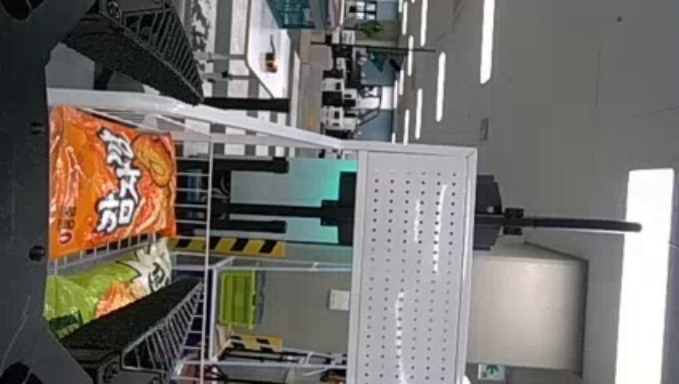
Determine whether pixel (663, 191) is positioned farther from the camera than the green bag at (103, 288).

Yep.

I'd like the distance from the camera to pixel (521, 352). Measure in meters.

2.153m.

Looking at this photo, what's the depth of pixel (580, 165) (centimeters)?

227.8cm.

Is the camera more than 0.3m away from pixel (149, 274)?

Yep.

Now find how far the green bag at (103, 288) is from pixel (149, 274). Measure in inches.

3.5in.

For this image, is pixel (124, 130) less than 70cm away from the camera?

Yep.

